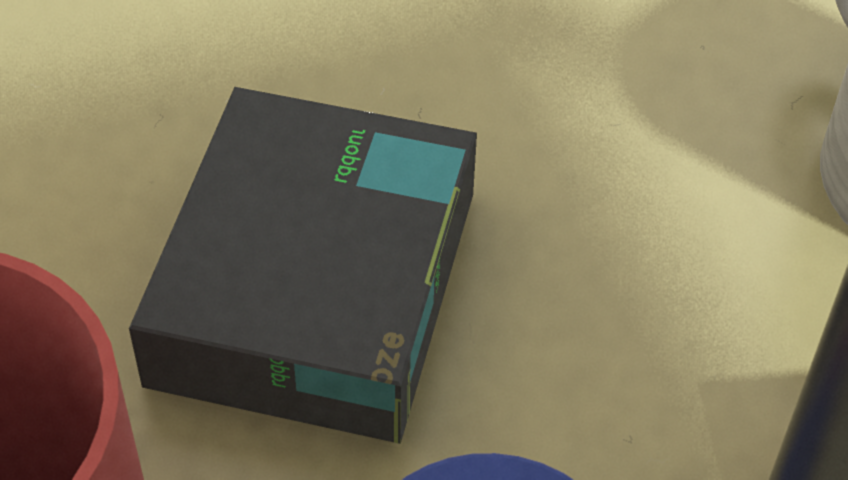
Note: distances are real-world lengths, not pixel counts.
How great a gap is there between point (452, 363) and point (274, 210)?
0.220 ft

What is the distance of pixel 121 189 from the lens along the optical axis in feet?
1.633

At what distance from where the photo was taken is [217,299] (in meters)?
0.434

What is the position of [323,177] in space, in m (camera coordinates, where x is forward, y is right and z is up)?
(0.462, -0.029, 0.018)

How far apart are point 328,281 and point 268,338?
0.024 m

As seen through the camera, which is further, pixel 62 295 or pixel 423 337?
pixel 423 337

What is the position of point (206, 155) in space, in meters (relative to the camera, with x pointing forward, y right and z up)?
(0.467, -0.063, 0.025)

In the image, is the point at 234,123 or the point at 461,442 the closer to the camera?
the point at 461,442

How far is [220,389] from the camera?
0.442m

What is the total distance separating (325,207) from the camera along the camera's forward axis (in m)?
0.455

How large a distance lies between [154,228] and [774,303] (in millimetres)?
188

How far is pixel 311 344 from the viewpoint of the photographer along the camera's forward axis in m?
0.426

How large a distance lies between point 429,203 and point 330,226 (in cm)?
2.9

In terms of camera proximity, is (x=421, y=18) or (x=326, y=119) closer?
(x=326, y=119)

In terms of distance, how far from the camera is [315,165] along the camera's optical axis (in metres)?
0.465

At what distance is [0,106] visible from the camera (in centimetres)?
51.9

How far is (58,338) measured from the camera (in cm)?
35.9
